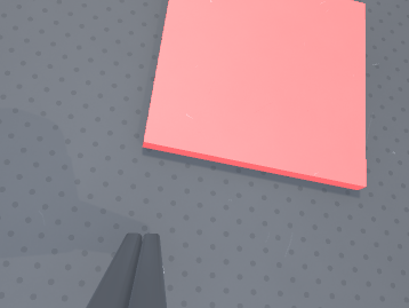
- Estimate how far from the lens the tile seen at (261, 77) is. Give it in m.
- I'd say 0.192 m.
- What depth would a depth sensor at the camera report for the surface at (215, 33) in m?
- Roughly 0.194 m.
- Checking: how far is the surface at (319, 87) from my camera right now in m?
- Approximately 0.198 m.
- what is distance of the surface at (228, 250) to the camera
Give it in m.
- Close to 0.162 m.
